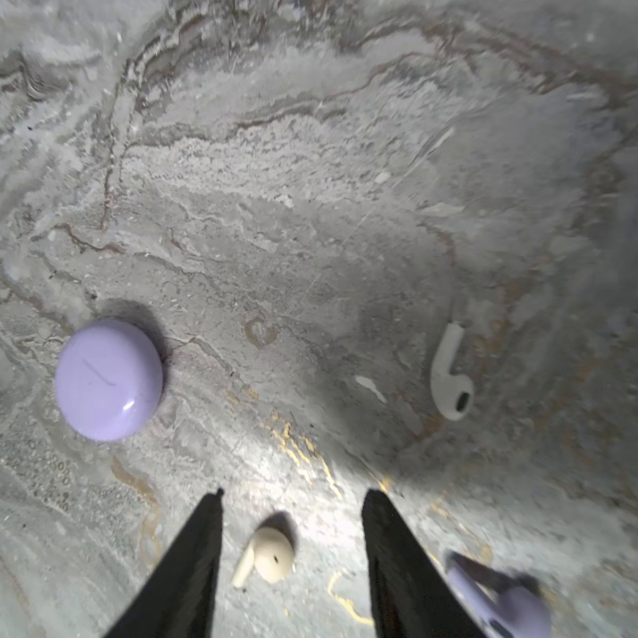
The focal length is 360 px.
<question>Zoomed in at the top of this image and scrolling down, which of the white earbud at (446, 389) or the loose cream earbud at (271, 554) comes into view first?</question>
<answer>the white earbud</answer>
<question>Explaining to a person looking back at the camera: is the white earbud at (446, 389) on their right or left relative to the loose cream earbud at (271, 554)?</question>
<answer>left</answer>
<question>If I want to set a napkin beside the blurred lavender earbud at (504, 602) on the side facing the loose cream earbud at (271, 554), which side of the blurred lavender earbud at (504, 602) is that in the image, left or right?</question>
<answer>left</answer>
